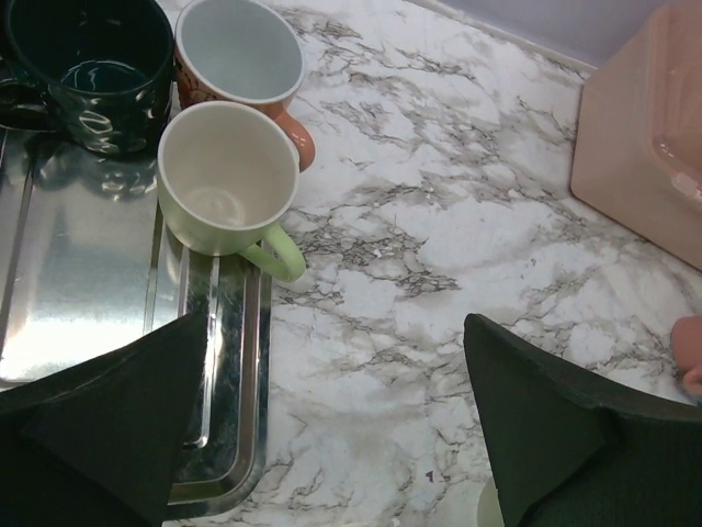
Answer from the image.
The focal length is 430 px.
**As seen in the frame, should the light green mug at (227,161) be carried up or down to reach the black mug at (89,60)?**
Up.

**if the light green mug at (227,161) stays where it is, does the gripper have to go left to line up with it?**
Yes.

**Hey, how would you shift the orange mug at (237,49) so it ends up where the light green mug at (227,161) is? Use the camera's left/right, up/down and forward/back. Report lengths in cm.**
Left by 1.5 centimetres, down by 6.9 centimetres, forward by 3.1 centimetres.

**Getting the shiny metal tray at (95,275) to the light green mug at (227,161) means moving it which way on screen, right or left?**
Right.

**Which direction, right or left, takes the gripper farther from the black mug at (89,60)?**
Right.

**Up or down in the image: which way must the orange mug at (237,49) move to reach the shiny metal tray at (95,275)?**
Down.

